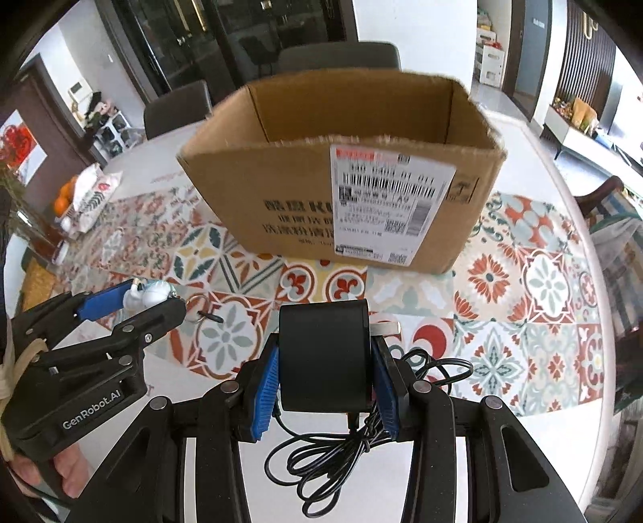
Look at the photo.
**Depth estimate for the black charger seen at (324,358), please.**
3.8 in

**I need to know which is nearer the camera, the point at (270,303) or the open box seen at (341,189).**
the open box seen at (341,189)

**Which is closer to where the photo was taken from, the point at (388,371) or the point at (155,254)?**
the point at (388,371)

